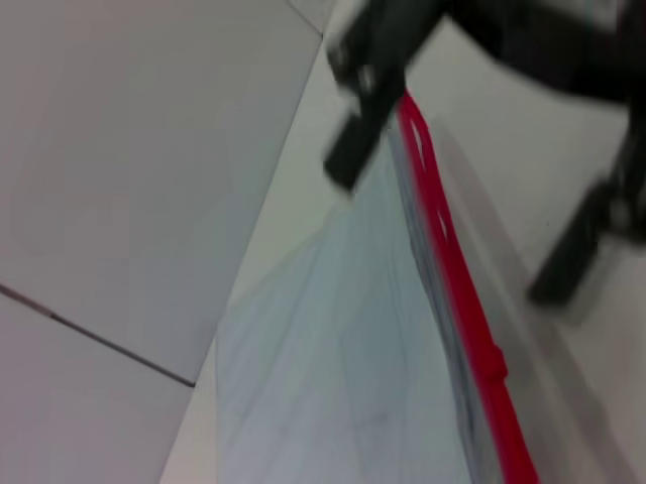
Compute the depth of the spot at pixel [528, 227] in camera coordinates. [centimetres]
It's about 26.4 centimetres away.

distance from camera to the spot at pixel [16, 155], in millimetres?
321 millimetres from the camera.

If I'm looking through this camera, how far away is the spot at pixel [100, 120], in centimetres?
The depth is 36.1 centimetres.

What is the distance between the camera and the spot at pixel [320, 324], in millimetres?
I'd estimate 348 millimetres.

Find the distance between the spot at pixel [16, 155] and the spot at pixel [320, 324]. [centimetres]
18.4 centimetres or so.

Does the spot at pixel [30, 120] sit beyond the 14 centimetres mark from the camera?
Yes.

